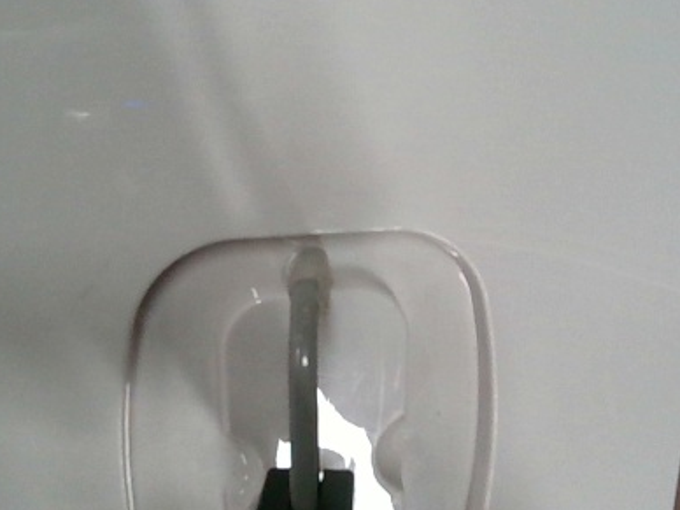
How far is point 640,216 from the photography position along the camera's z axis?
0.665 feet

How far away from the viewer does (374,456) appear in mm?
207

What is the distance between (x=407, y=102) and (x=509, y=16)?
35 mm

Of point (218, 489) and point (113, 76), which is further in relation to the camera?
point (218, 489)

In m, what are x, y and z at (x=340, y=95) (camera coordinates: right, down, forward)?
(0.000, -0.044, 0.188)

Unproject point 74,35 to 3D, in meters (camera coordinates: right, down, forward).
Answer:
(-0.067, -0.055, 0.172)

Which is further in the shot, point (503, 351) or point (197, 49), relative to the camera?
point (503, 351)

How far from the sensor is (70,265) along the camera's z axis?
194mm

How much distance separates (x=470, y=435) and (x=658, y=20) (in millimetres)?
132

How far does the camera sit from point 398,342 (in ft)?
0.690

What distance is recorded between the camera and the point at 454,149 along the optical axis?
0.200 m

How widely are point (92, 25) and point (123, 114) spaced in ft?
0.078

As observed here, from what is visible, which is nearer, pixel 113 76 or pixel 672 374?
pixel 113 76

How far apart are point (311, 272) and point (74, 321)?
70mm

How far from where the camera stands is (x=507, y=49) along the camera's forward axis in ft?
0.606

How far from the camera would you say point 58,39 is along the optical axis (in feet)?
0.563

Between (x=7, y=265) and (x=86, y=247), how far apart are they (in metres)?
0.021

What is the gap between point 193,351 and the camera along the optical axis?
0.203 m

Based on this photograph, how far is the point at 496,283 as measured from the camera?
0.213 meters

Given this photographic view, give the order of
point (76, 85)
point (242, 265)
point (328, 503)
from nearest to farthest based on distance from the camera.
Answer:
point (328, 503)
point (76, 85)
point (242, 265)

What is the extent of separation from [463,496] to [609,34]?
0.145 meters

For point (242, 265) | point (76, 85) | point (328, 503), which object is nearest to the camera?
point (328, 503)

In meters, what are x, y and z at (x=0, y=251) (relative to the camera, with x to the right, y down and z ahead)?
(-0.093, -0.001, 0.187)
